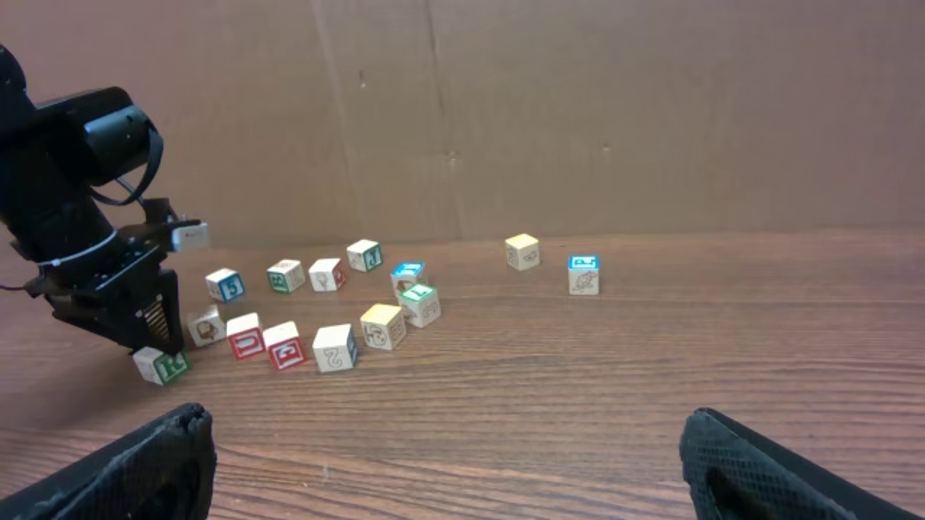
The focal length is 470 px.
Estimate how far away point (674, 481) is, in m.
0.28
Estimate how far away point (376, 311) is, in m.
0.45
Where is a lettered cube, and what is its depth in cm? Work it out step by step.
Location: (246, 331)
Edges: (240, 316), (251, 355)
Apparent size = √((251 - 240)² + (355 - 316)²) = 41 px
Real size ≈ 4.0 cm
Distance from the camera = focal length · real size / apparent size = 470 · 4.0 / 41 = 45.9 cm
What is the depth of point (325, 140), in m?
0.64
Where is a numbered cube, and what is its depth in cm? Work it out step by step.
Location: (583, 265)
Edges: (583, 256), (583, 293)
Apparent size = 293 - 256 = 37 px
Real size ≈ 3.8 cm
Distance from the camera = focal length · real size / apparent size = 470 · 3.8 / 37 = 48.3 cm
